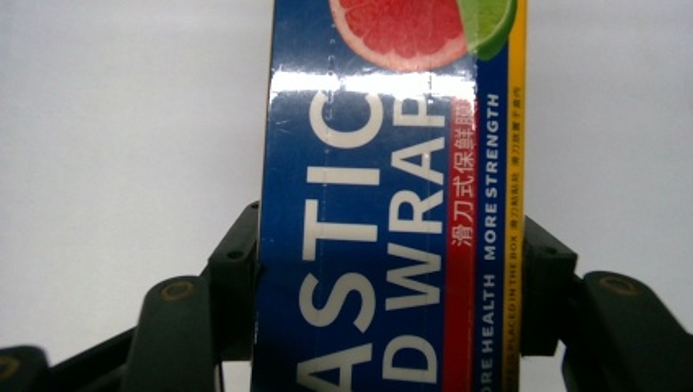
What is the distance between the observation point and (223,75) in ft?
0.618

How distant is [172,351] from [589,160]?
0.208 meters

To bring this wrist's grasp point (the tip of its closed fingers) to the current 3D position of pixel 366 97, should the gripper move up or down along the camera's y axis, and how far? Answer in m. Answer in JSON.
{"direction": "up", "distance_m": 0.026}

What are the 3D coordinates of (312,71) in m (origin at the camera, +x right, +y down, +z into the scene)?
(-0.007, -0.025, 0.072)

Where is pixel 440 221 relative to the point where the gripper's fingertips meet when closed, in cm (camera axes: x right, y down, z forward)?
(1.0, -0.2, -4.3)

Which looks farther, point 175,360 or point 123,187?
point 123,187

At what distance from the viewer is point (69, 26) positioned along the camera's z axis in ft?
0.623

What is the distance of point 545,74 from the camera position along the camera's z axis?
18.6cm

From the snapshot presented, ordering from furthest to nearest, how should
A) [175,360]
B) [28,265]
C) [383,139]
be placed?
[28,265], [383,139], [175,360]

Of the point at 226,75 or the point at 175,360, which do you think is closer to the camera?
the point at 175,360

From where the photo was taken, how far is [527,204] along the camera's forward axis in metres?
0.185

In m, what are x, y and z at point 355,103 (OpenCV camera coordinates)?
(0.002, -0.018, 0.071)

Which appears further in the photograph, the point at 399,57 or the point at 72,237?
the point at 72,237

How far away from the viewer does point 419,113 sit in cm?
7.0

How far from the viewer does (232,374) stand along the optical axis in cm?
18.3

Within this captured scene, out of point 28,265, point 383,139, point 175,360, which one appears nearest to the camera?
point 175,360

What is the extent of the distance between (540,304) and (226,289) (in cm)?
6.4

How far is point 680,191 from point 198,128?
255mm

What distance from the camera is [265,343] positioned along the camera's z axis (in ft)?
0.229

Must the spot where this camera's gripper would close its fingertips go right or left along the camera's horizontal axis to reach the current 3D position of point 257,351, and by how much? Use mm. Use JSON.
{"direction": "left", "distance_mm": 26}

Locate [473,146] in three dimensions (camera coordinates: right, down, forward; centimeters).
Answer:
(2.5, -1.0, 7.0)

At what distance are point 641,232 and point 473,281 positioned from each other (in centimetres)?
17.3

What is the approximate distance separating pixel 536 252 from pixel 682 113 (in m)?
0.187

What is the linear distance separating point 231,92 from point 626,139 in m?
0.210

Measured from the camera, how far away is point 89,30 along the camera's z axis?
190 millimetres

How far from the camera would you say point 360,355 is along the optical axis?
68mm

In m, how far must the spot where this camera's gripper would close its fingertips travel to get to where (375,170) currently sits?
0.044
